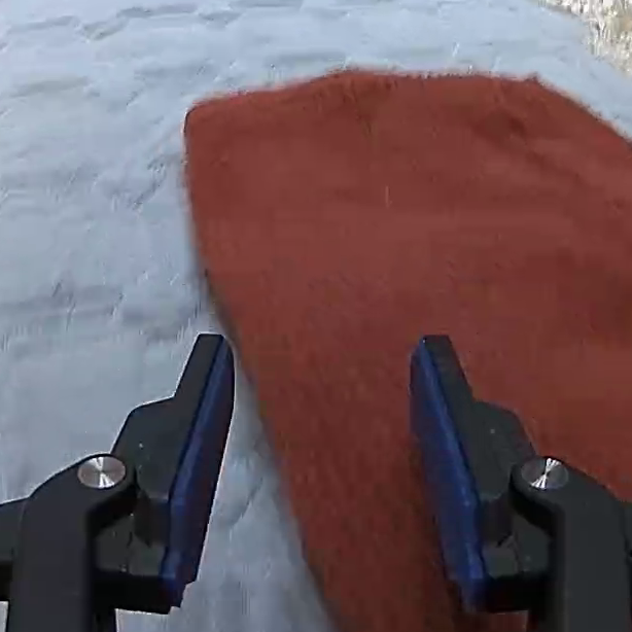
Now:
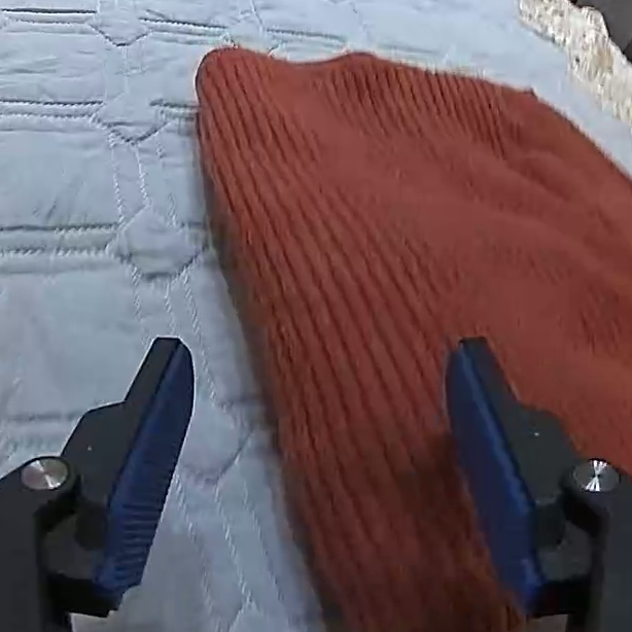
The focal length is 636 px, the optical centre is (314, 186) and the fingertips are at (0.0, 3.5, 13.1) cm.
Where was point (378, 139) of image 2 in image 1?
[371, 157]
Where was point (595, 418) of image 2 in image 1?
[610, 418]
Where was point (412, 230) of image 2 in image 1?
[408, 246]
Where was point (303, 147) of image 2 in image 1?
[292, 181]
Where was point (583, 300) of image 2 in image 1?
[596, 292]
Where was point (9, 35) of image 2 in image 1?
[9, 119]
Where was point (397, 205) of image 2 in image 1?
[393, 223]
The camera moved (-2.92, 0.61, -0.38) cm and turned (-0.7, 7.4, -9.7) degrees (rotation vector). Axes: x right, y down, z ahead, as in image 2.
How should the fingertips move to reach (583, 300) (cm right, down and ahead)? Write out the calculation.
Same point in image 1: (596, 292)
Lens distortion: significant, but it mostly cancels in the depth
Without the rotation = (596, 292) rotated by (0.7, -7.4, 9.7) degrees = (483, 317)
Disparity in x = 483 - 583 = -100 px
Pixels from centre = 483 - 314 = 169 px
Depth = (focal length * move right - pixels from centre * move ahead) / disparity = (636 * (-2.92) - 169 * (-0.38)) / (-100) = (-1857.12 - (-64.22)) / (-100) = -1792.9 / (-100) = 17.9 cm
Right of the camera: about 8.2 cm
Down from the camera: about 3.5 cm
Offset = (right, down, depth) - fingertips = (8.2, 3.5, 17.9) - (0.0, 3.5, 13.1) = (8.2, 0.0, 4.8) cm
Between the fingers? no
